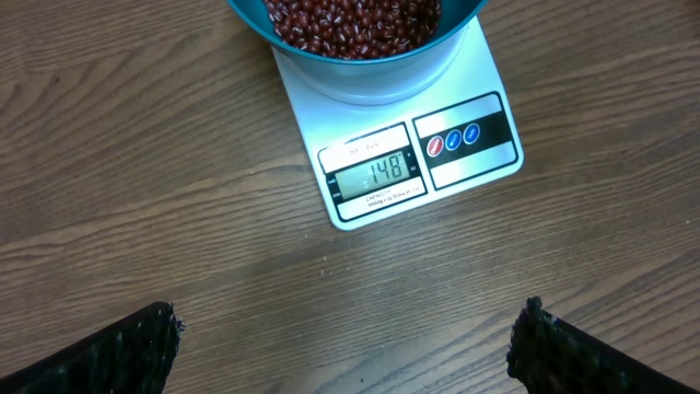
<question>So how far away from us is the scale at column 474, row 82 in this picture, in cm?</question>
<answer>26.0 cm</answer>
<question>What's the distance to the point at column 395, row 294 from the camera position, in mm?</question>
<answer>273 mm</answer>
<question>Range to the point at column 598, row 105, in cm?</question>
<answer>28.3 cm</answer>
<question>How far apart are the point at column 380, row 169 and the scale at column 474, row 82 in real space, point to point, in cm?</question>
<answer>9.4 cm</answer>
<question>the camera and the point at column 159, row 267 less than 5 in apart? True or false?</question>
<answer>false</answer>
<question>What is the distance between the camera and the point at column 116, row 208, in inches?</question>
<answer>10.9 in</answer>
